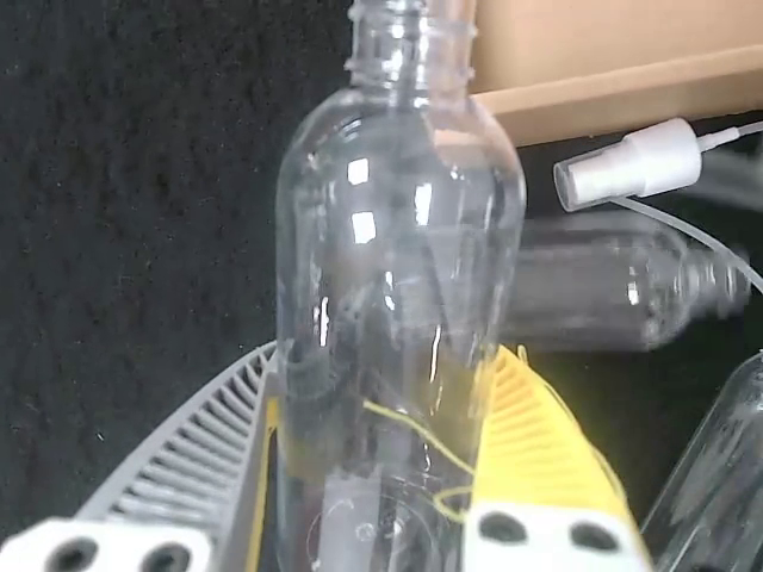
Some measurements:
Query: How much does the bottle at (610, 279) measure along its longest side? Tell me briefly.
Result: At full length, the bottle at (610, 279) measures close to 78 mm.
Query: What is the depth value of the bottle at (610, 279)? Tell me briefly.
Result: The camera sees the bottle at (610, 279) at a depth of 188 mm.
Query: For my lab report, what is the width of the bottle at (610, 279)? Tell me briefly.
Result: To grasp the bottle at (610, 279), the gripper must open about 49 mm.
